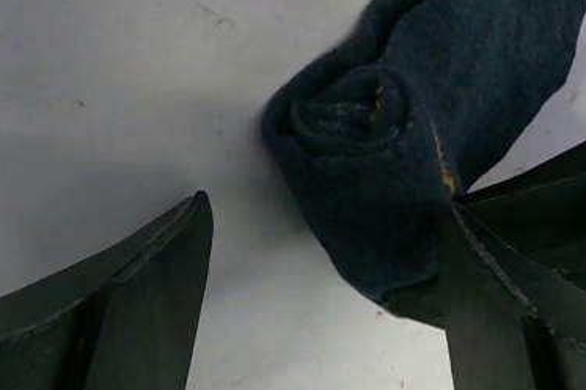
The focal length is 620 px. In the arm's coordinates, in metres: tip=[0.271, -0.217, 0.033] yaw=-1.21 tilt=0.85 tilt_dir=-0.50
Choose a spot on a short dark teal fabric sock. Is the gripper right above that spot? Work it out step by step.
Short dark teal fabric sock: at (387, 128)
Going straight down, the gripper lands at: (298, 198)
Error right in the picture ≈ 0.020 m
Error up in the picture ≈ 0.017 m
Picture right, in the arm's axes = (cos(yaw), sin(yaw)) = (cos(-1.21), sin(-1.21)) = (0.353, -0.936)
Picture up, in the arm's axes = (-sin(yaw), cos(yaw)) = (0.936, 0.353)
Move = error right × picture right + error up × picture up = 0.020 × (0.353, -0.936) + 0.017 × (0.936, 0.353) = (0.023, -0.013) m
Goal = tip + move = (0.271, -0.217) + (0.023, -0.013) = (0.294, -0.230) m
Distance to move = √(0.023² + (-0.013)²) = 0.026 m
Lined up (within 0.02 m)? 0.026 ≥ 0.02, so no
